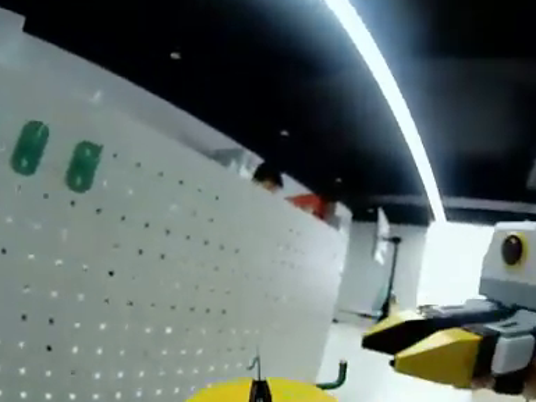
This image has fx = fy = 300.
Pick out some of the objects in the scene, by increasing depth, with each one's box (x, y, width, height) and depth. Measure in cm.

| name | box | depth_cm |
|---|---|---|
| green oval plastic piece | [11, 120, 39, 57] | 17.8 |
| green oval plastic piece | [65, 140, 38, 53] | 21.7 |

